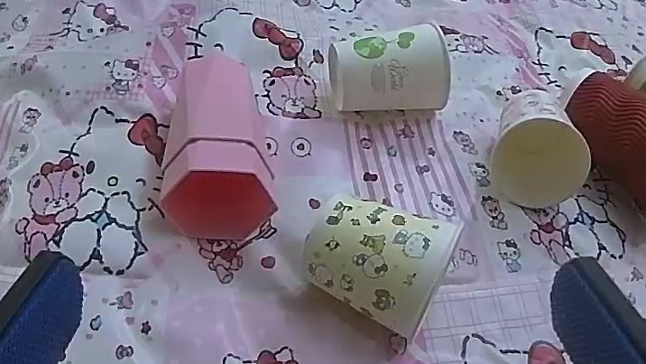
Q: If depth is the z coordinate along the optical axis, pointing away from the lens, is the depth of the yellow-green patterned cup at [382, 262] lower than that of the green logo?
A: Yes
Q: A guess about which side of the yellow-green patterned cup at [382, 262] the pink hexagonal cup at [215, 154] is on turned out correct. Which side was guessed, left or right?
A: Left
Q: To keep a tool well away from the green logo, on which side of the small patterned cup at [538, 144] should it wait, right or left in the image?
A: Right
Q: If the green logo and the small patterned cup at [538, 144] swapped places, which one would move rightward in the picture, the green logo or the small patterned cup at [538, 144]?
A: The green logo
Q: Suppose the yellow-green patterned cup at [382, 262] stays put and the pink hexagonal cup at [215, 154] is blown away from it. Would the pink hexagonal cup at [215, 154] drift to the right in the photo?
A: No
